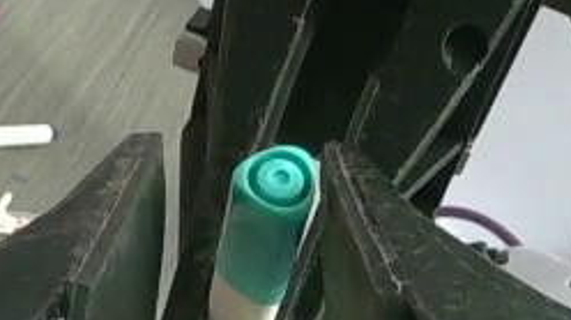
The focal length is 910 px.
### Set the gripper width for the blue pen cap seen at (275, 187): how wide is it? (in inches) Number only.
0.4

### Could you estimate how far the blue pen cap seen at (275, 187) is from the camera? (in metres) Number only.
0.129

